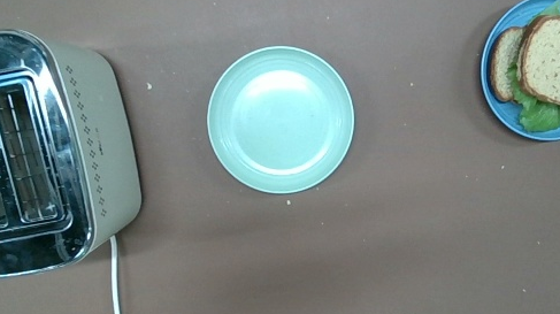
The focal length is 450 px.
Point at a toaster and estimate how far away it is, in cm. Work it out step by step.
Pixel: (25, 138)
Opposite edges: (1, 30), (52, 268)
Size in the image = sqrt((52 - 1)**2 + (268 - 30)**2) = 243 px
True size ~ 24.6 cm
Depth = focal length * true size / size in the image = 450 * 24.6 / 243 = 45.6 cm
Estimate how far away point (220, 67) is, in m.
0.621
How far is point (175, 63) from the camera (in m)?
0.619
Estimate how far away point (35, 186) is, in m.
0.458
